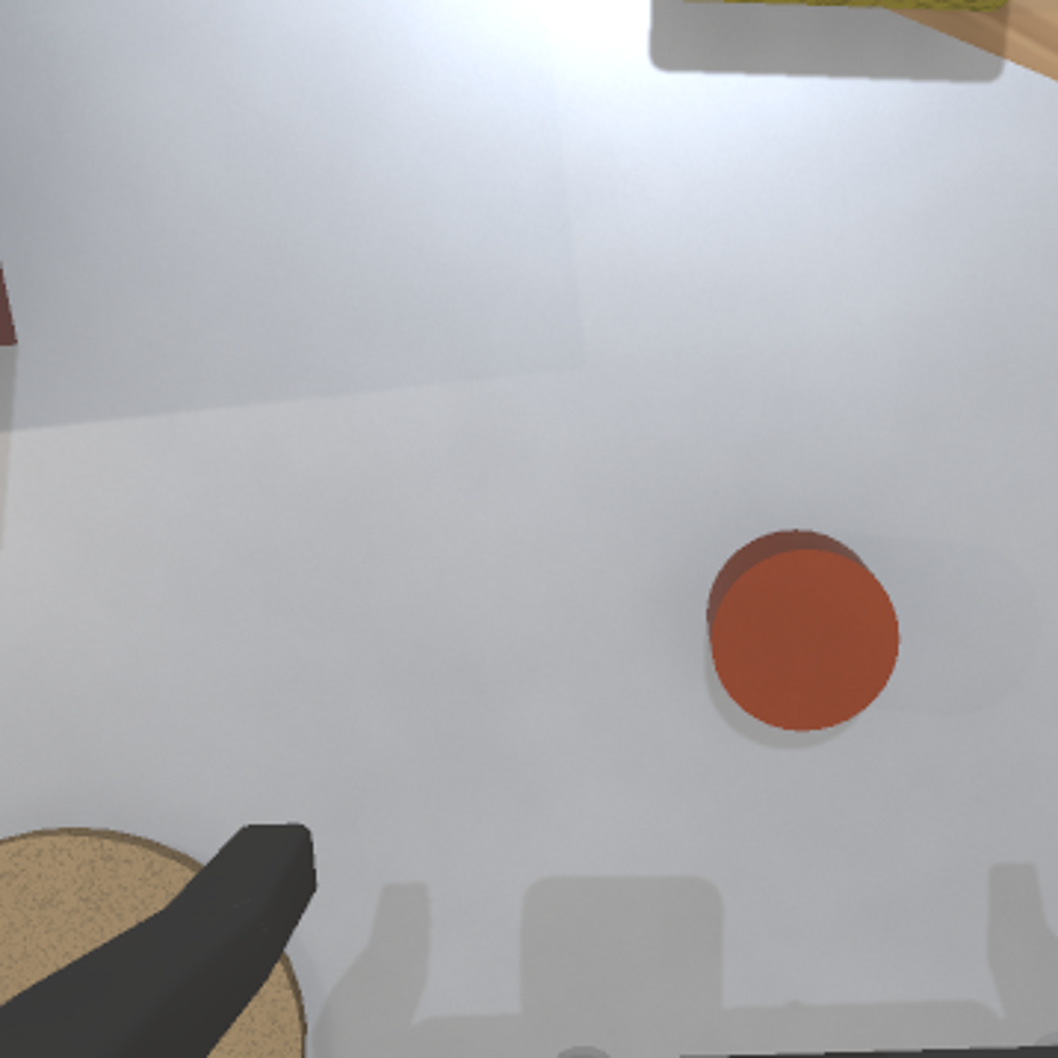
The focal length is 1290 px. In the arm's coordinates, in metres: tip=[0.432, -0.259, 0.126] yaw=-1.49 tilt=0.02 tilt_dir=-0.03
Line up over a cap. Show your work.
Cap: at (802, 630)
Going straight down, the gripper lands at: (722, 662)
Gap right in the picture ≈ 0.013 m
Gap up in the picture ≈ 0.005 m
Picture right, in the arm's axes = (cos(yaw), sin(yaw)) = (cos(-1.49), sin(-1.49)) = (0.081, -0.997)
Picture up, in the arm's axes = (-sin(yaw), cos(yaw)) = (0.997, 0.081)
Move = gap right × picture right + gap up × picture up = 0.013 × (0.081, -0.997) + 0.005 × (0.997, 0.081) = (0.006, -0.013) m
New position = tip + move = (0.432, -0.259) + (0.006, -0.013) = (0.438, -0.272) m
Distance to move = √(0.006² + (-0.013)²) = 0.014 m
Lined up to begin with (within 0.02 m)? 0.014 < 0.02, so yes
